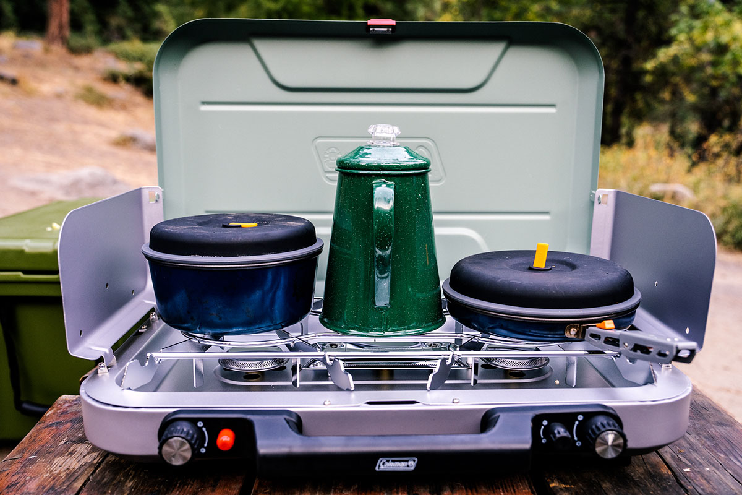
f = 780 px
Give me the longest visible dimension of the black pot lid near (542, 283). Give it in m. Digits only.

0.186

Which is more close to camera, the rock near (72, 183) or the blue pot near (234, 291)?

blue pot

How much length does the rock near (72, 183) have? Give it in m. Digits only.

0.590

